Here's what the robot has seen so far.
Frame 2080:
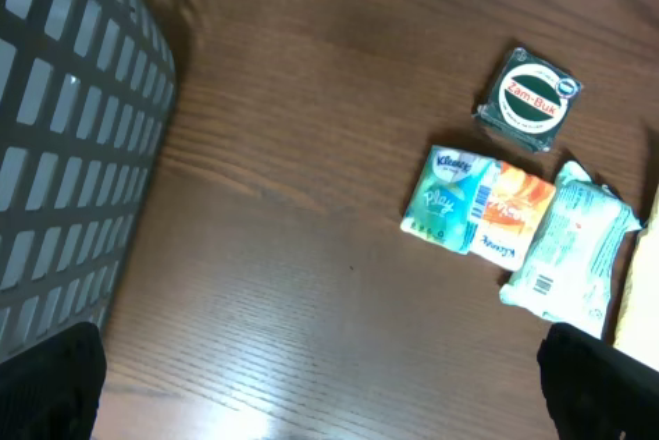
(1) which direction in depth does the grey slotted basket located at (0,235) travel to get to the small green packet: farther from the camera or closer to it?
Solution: farther
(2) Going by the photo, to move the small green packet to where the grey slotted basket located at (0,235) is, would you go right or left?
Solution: left
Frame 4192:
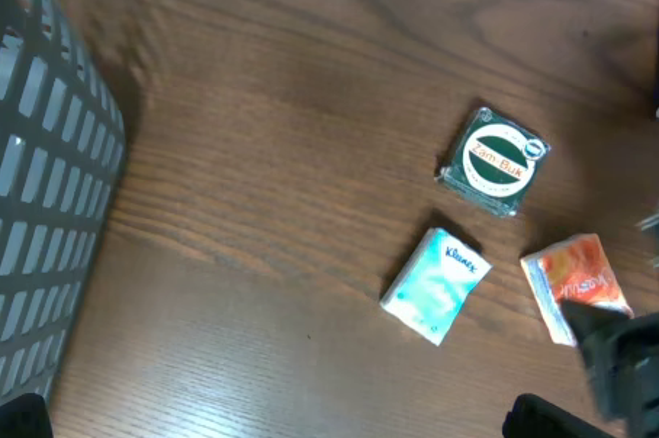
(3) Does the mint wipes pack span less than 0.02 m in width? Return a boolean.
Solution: false
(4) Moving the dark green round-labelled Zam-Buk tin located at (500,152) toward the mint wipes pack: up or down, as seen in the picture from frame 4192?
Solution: down
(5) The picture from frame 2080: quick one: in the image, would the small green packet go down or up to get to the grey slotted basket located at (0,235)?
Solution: down
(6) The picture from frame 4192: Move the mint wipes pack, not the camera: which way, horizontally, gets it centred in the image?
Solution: left
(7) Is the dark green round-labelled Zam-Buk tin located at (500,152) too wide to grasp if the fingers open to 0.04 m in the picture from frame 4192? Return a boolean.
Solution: true
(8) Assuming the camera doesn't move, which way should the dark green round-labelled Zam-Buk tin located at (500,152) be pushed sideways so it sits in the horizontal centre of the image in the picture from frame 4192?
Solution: left
